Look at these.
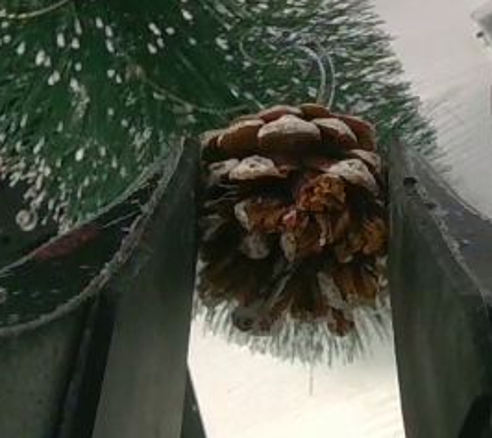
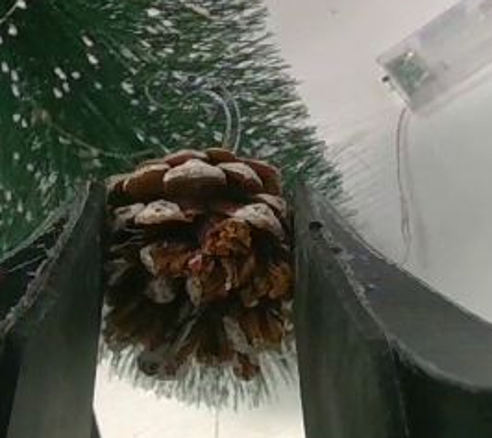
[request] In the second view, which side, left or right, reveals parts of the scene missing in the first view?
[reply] Right.
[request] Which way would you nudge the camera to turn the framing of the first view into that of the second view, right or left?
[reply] Right.
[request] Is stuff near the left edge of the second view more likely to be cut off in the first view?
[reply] No.
